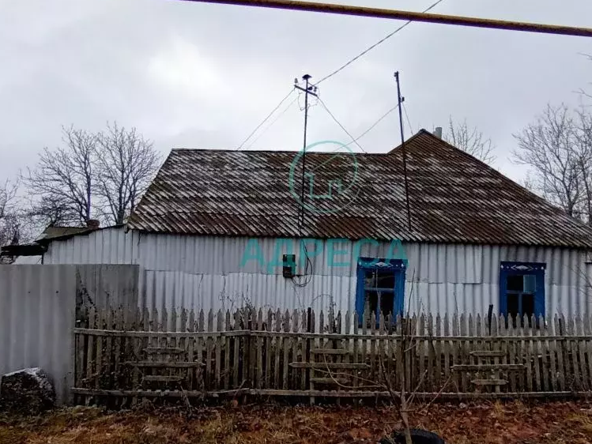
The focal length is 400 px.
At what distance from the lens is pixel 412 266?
8911 mm

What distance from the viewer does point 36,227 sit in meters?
26.7

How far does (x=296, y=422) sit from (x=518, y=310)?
6280 millimetres

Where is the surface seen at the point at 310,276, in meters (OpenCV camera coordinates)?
(0.34, 1.23, 8.99)

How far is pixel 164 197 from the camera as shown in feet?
33.7

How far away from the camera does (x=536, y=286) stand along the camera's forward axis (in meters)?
8.83

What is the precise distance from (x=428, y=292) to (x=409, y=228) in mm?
1538

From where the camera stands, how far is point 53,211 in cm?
2774

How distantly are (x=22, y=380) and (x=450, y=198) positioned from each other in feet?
31.3

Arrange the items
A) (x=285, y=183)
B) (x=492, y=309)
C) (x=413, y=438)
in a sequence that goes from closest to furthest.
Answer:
(x=413, y=438)
(x=492, y=309)
(x=285, y=183)

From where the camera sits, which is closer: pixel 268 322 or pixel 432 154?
pixel 268 322

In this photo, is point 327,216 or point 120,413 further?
point 327,216

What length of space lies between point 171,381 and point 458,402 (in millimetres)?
4391

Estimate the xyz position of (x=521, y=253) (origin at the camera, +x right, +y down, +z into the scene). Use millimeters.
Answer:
(5246, 723, 8853)

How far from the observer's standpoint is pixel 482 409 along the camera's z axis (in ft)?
18.5

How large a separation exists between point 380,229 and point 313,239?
5.15 feet

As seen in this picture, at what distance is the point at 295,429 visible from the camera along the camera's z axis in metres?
5.09

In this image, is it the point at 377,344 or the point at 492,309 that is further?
the point at 492,309

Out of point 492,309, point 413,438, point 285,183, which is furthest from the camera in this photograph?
point 285,183

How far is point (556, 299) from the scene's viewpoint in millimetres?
8680

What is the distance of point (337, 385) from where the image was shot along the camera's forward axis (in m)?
6.01

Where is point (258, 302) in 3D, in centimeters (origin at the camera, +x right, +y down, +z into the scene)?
(-81, 182, 897)

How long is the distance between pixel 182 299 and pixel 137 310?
2744 mm
